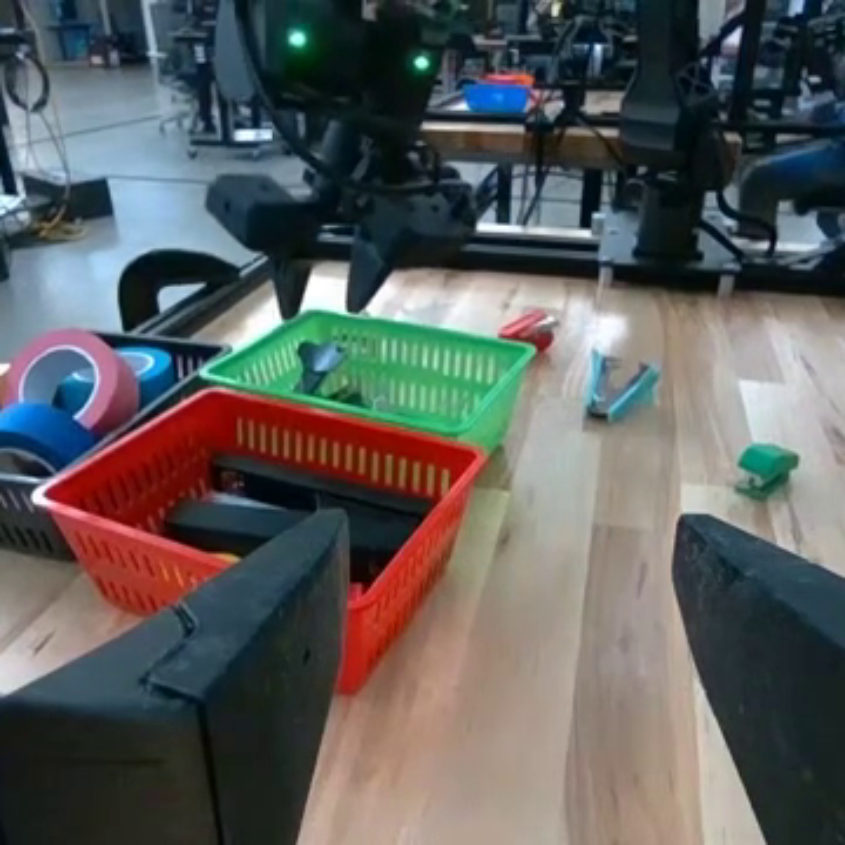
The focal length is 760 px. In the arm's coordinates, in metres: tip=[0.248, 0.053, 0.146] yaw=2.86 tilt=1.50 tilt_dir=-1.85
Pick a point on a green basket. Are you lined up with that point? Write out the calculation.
Green basket: pixel (444, 376)
Spot straight below the gripper: below the picture
Gap right in the picture ≈ -0.012 m
Gap up in the picture ≈ 0.338 m
Picture right, in the arm's axes = (cos(yaw), sin(yaw)) = (cos(2.86), sin(2.86)) = (-0.961, 0.278)
Picture up, in the arm's axes = (-sin(yaw), cos(yaw)) = (-0.278, -0.961)
Move = gap right × picture right + gap up × picture up = -0.012 × (-0.961, 0.278) + 0.338 × (-0.278, -0.961) = (-0.082, -0.328) m
New position = tip + move = (0.248, 0.053) + (-0.082, -0.328) = (0.166, -0.275) m
Length of the move = √((-0.082)² + (-0.328)²) = 0.338 m
Lined up (within 0.02 m)? 0.338 ≥ 0.02, so no
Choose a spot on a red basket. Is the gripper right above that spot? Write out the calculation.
Red basket: pixel (109, 496)
Spot straight below the gripper: below the picture
Gap right in the picture ≈ -0.159 m
Gap up in the picture ≈ 0.199 m
Picture right, in the arm's axes = (cos(yaw), sin(yaw)) = (cos(2.86), sin(2.86)) = (-0.961, 0.278)
Picture up, in the arm's axes = (-sin(yaw), cos(yaw)) = (-0.278, -0.961)
Move = gap right × picture right + gap up × picture up = -0.159 × (-0.961, 0.278) + 0.199 × (-0.278, -0.961) = (0.097, -0.235) m
New position = tip + move = (0.248, 0.053) + (0.097, -0.235) = (0.345, -0.182) m
Length of the move = √(0.097² + (-0.235)²) = 0.254 m
Lined up (within 0.02 m)? 0.254 ≥ 0.02, so no
